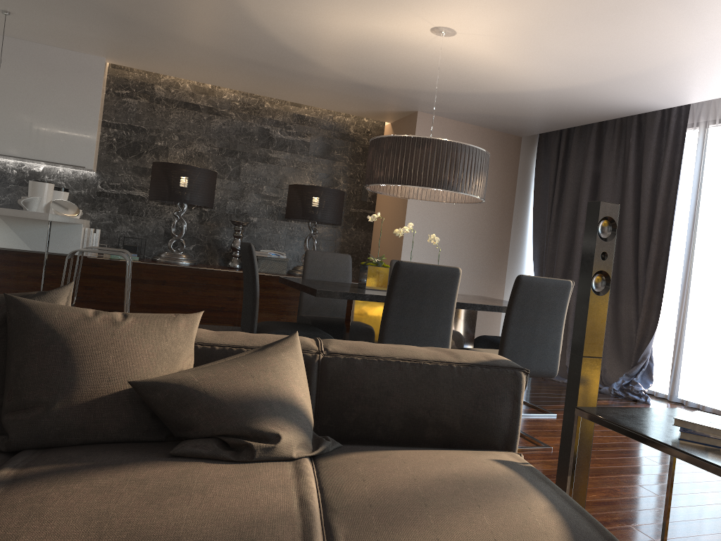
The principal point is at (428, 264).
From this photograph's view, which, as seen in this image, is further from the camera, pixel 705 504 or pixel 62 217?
pixel 62 217

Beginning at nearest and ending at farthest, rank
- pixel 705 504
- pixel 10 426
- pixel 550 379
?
pixel 10 426 < pixel 705 504 < pixel 550 379

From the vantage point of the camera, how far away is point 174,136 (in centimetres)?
628

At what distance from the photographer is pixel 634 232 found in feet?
19.0

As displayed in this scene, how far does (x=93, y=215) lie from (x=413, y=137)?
392cm

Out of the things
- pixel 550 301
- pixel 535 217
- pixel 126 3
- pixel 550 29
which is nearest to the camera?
pixel 550 301

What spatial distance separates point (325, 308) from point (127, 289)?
138cm

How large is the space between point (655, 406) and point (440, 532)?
4.34 metres

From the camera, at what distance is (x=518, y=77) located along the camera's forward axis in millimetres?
4863

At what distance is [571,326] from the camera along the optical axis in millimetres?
6145

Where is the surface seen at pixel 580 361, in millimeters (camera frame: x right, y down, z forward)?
(564, 361, 2300)

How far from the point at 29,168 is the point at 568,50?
495cm

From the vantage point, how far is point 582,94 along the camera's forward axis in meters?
5.11

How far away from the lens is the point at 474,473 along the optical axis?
1587 mm

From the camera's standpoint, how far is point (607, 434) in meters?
4.01

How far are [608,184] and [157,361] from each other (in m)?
5.18

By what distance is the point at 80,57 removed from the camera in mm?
5608

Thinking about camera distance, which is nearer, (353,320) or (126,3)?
(353,320)

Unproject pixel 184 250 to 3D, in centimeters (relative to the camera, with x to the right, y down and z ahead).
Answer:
(-239, -14, 604)

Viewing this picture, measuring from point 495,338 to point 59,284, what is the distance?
12.4 feet

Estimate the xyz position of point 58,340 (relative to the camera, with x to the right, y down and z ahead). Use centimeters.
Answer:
(-92, 19, 154)

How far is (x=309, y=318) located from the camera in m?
4.35
